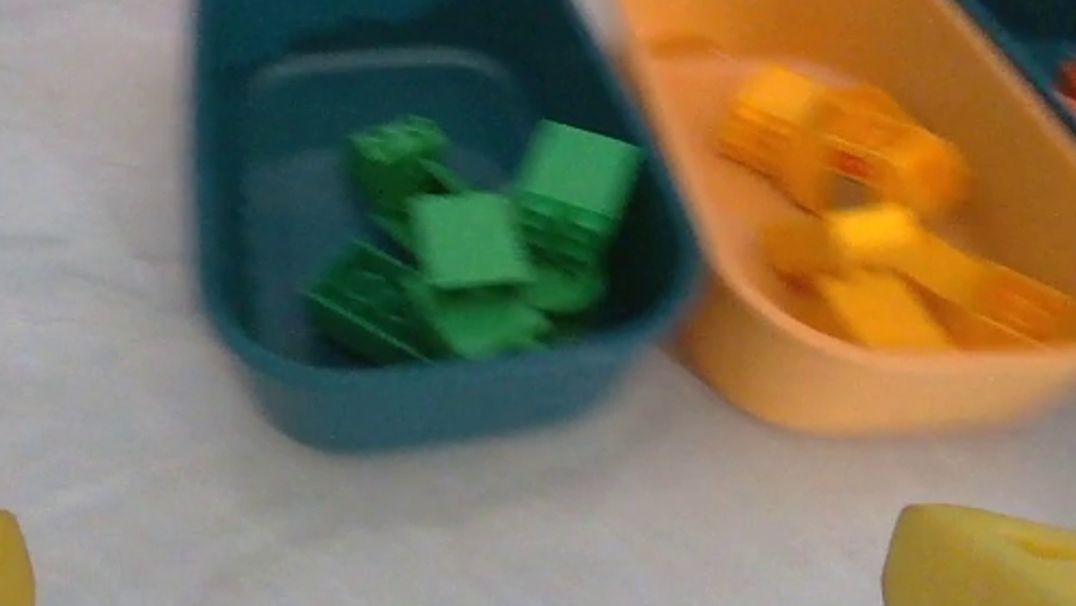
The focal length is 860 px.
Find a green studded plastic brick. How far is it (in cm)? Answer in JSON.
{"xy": [362, 306], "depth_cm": 30.6}
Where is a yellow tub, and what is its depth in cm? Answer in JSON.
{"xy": [715, 11], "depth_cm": 43.3}
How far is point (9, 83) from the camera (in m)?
0.408
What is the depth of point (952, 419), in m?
0.302
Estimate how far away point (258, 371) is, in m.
0.238
